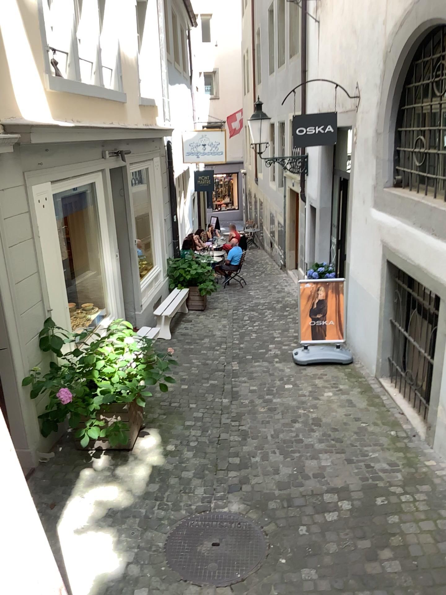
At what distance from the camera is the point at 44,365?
14.6 feet

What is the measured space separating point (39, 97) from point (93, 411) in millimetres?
2877

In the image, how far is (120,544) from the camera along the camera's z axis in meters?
3.48

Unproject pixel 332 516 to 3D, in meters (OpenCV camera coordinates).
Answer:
(0.79, 1.61, 3.63)

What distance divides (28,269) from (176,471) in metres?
2.14

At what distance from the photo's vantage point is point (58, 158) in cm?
478

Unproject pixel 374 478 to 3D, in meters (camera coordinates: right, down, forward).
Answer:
(1.21, 1.48, 4.00)

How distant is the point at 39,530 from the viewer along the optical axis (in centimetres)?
237

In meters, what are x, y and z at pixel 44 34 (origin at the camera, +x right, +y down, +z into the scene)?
(-1.66, -2.40, 4.56)

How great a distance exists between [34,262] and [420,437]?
3.76m

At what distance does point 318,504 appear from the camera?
12.4ft

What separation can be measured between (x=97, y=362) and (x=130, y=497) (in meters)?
1.16

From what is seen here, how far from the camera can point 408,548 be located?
10.6 feet

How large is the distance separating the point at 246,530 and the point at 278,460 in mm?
914

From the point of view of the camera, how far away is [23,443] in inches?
165

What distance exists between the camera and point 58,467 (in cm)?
428

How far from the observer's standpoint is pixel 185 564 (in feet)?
10.9
